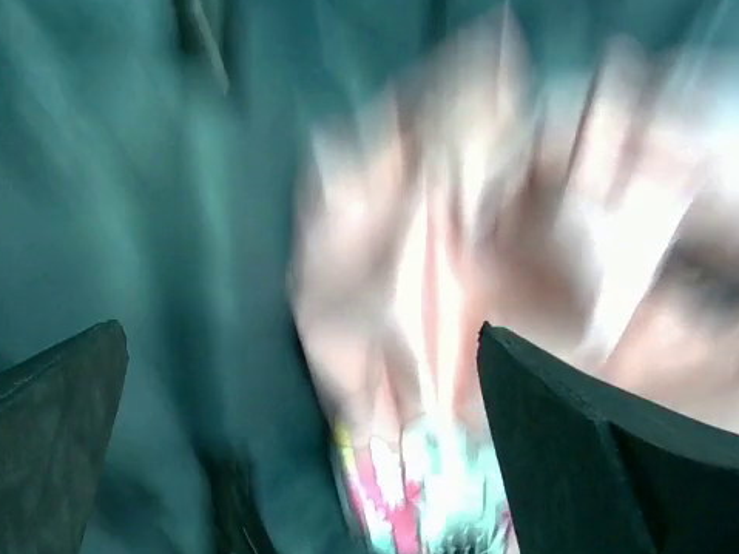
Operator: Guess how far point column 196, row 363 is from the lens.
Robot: The camera is 34.7 centimeters from point column 196, row 363.
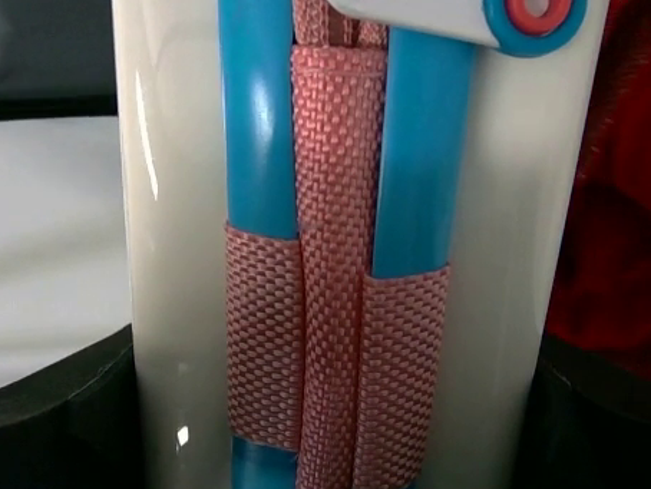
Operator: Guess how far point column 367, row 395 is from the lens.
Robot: The camera is 4.9 centimeters from point column 367, row 395.
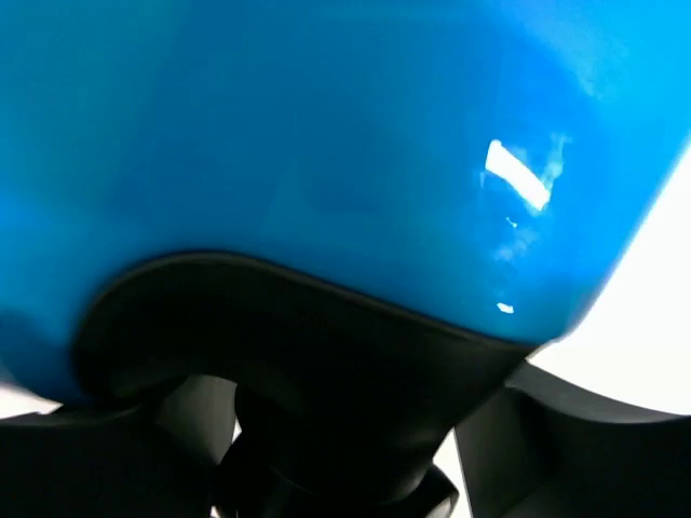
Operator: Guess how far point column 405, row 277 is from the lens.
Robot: The camera is 6.8 centimeters from point column 405, row 277.
